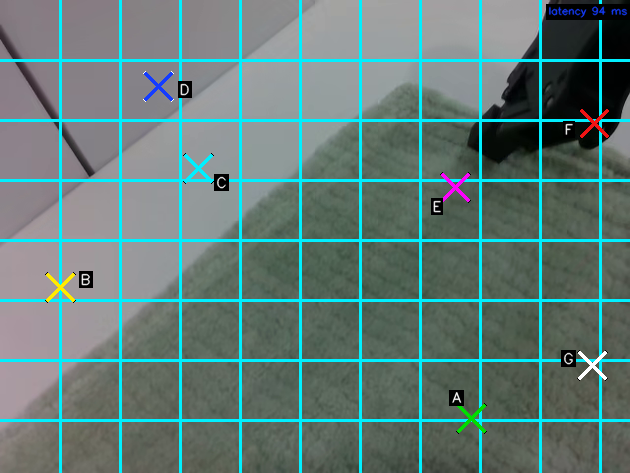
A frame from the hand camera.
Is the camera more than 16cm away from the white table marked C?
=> yes
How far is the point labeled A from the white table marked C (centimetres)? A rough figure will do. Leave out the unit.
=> 20
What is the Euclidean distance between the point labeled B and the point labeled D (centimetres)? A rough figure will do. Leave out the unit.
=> 14
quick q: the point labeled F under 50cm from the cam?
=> yes
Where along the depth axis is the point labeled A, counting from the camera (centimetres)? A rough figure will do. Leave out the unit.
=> 23
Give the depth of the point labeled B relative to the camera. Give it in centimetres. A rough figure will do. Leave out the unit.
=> 31
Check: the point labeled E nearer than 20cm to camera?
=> no
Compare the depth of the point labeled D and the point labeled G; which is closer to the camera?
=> point labeled G
